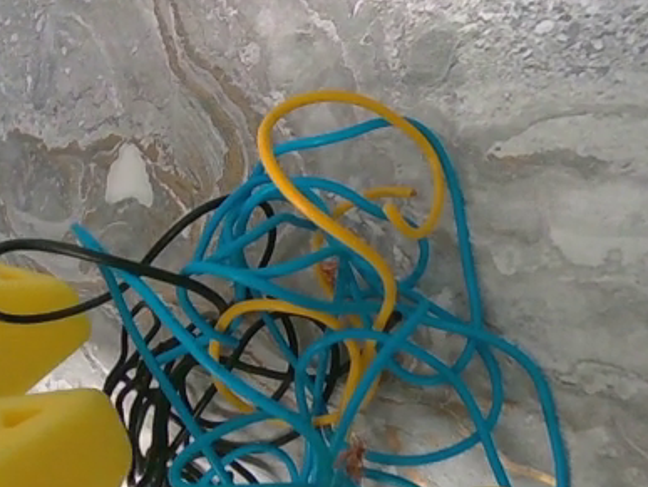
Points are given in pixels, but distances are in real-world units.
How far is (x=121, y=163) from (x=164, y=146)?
1.9 centimetres

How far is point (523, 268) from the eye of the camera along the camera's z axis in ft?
0.39

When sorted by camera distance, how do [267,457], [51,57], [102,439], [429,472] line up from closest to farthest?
[102,439]
[429,472]
[267,457]
[51,57]

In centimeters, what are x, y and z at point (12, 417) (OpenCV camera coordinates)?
(-4.4, 2.5, 9.3)

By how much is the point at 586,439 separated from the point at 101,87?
0.537 ft

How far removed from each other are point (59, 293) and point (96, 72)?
8.4 cm

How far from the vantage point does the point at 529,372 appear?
4.55 inches

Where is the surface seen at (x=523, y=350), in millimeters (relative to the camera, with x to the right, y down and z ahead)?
(37, 20, 118)

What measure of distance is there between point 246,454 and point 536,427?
6.9 centimetres

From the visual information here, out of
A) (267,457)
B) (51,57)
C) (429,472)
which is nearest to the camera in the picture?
(429,472)

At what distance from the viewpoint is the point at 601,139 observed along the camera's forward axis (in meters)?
0.11

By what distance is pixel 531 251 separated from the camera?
118 millimetres

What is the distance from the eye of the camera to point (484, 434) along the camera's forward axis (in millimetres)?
119

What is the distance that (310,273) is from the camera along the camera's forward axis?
0.14 m

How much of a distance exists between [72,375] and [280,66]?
11.5 cm

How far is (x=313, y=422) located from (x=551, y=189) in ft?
0.21

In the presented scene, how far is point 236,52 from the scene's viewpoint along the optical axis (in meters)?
0.17

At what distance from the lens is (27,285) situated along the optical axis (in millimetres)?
141

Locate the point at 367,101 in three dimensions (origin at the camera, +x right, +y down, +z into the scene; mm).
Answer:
(9, -29, 138)

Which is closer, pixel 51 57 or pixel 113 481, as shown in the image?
pixel 113 481

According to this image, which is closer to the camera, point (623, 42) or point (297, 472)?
point (623, 42)

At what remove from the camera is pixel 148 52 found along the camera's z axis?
186mm

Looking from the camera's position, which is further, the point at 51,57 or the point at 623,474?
the point at 51,57
